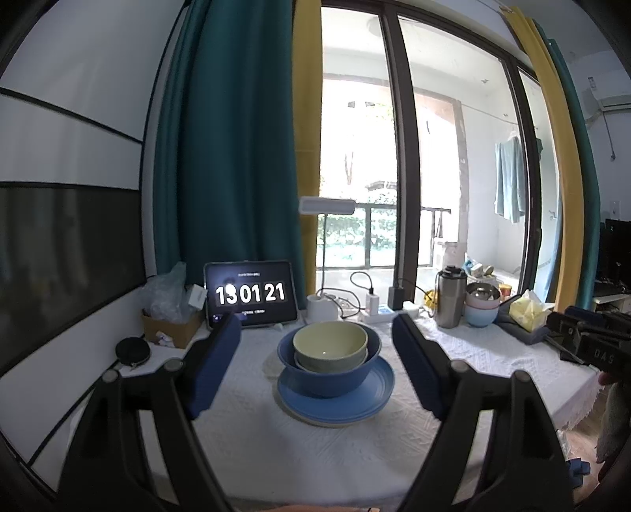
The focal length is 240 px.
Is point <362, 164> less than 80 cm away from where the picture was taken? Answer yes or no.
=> No.
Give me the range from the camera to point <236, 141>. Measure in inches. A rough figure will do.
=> Approximately 24 in.
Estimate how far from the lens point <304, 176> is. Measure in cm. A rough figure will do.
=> Approximately 63 cm.
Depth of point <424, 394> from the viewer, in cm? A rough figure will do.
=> Approximately 8 cm.
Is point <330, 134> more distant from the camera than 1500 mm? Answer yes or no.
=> Yes.
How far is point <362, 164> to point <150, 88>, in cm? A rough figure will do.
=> Approximately 185 cm.
